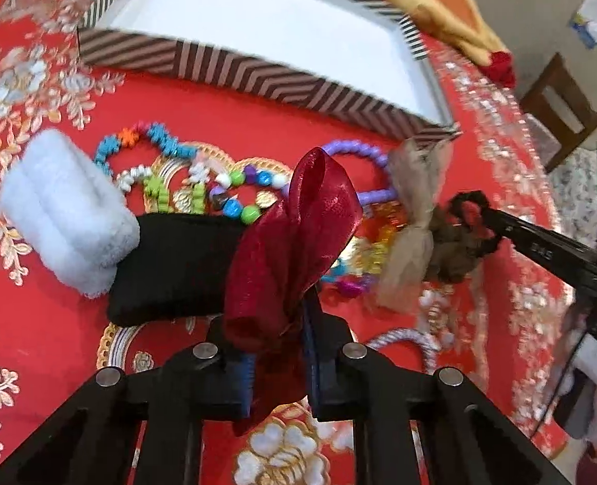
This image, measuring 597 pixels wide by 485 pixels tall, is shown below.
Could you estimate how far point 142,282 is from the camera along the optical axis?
4.79 inches

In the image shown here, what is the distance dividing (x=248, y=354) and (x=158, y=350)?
87 millimetres

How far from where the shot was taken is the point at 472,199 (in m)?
0.257

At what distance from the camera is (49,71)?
0.155 metres

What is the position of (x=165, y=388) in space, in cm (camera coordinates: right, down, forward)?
(-2.9, 3.3, 6.1)

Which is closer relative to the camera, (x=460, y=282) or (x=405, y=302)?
(x=405, y=302)

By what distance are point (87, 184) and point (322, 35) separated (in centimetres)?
28.3

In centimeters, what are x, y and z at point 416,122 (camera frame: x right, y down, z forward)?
(10.0, -9.8, 23.8)

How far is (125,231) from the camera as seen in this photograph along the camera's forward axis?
4.51 inches

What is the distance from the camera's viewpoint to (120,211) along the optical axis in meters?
0.119

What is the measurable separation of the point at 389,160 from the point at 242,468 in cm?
21.7

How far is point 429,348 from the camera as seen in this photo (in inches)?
7.70

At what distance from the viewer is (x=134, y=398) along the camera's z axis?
62mm

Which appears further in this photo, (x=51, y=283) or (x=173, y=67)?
(x=173, y=67)

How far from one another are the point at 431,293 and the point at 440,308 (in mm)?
14

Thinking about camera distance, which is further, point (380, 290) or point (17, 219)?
point (380, 290)

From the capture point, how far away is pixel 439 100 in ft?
0.931
